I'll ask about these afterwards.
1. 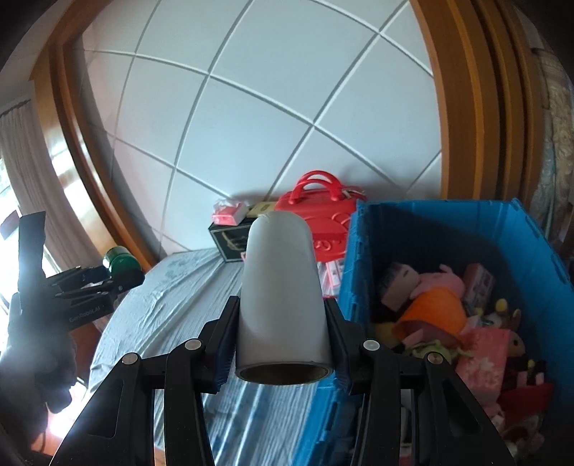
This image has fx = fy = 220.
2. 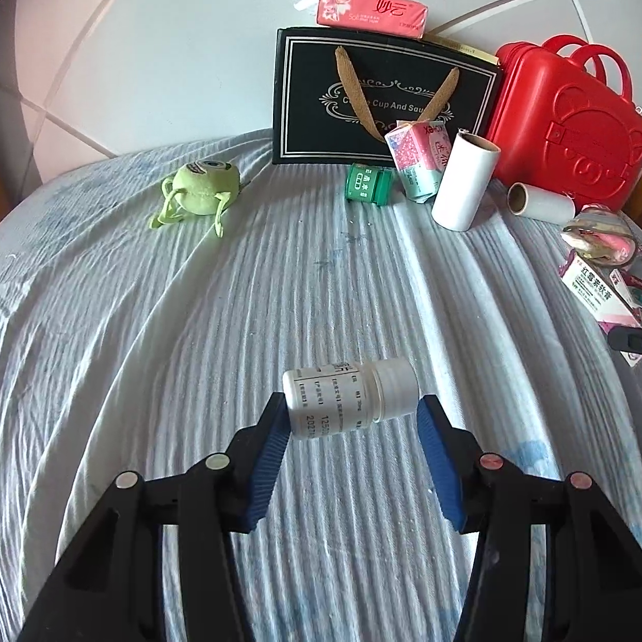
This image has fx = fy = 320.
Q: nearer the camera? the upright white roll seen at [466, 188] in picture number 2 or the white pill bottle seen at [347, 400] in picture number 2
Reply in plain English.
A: Going with the white pill bottle.
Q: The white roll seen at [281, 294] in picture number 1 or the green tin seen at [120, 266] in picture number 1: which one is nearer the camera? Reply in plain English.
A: The white roll sits closer.
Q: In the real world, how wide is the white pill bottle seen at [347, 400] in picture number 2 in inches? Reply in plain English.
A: Just about 1.0 inches.
